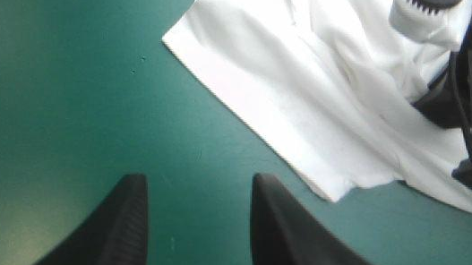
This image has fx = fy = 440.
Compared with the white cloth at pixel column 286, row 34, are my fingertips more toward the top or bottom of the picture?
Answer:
Bottom.
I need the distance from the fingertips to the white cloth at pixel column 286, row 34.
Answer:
267 millimetres.
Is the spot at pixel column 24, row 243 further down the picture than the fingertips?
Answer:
Yes.
